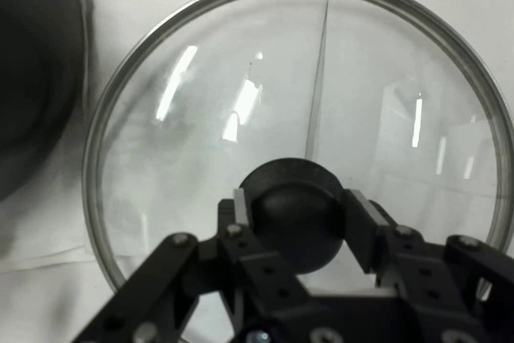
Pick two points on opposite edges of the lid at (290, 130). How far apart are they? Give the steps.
Physical size ≈ 23.3 cm
Opposite edges: (86, 151), (506, 109)
Size in pixels = √((506 − 86)² + (151 − 109)²) = 422 px
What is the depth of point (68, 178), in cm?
24.7
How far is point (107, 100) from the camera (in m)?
0.201
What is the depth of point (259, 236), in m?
0.156
